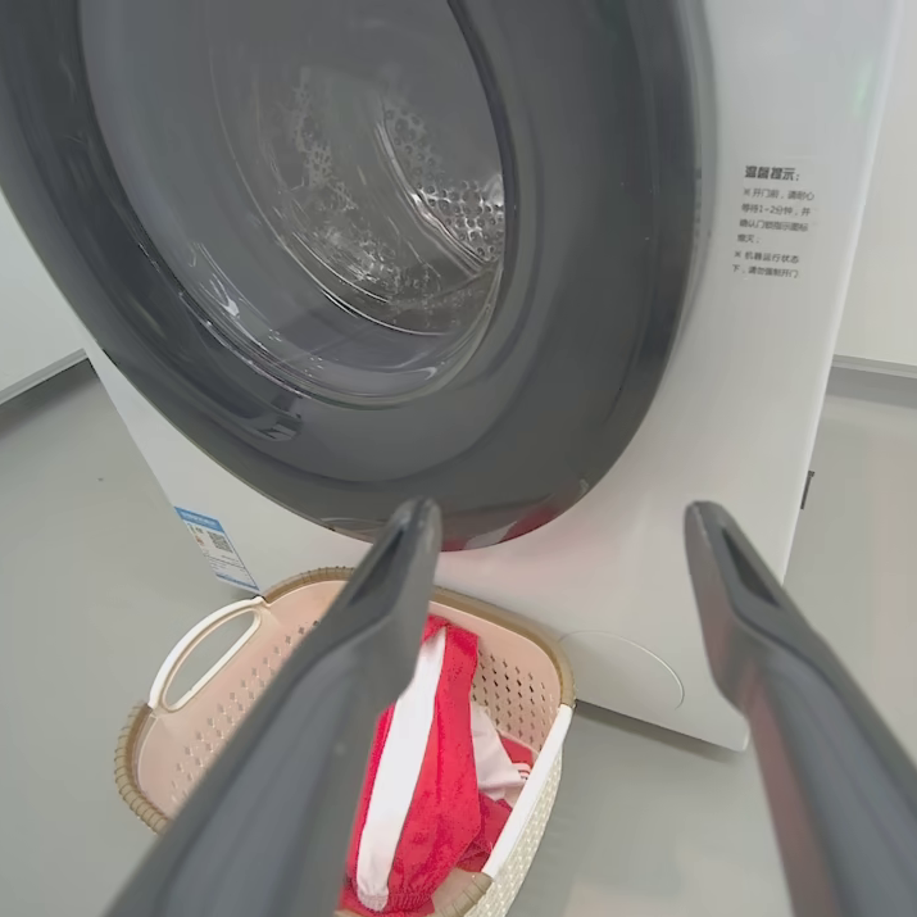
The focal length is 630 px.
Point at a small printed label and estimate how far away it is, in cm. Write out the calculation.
Pixel: (773, 235)
Opposite edges: (738, 213), (816, 226)
Span in the image = √((816 − 738)² + (226 − 213)²) = 79 px
Real span ≈ 3.3 cm
Depth = focal length × real span ÷ span in the image = 630 × 3.3 ÷ 79 = 26.3 cm
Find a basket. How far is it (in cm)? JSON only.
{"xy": [175, 732], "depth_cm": 46.0}
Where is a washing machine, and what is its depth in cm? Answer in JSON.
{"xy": [443, 232], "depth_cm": 37.5}
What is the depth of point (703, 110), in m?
0.256
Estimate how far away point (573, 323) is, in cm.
29.1
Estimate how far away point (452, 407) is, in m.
0.370
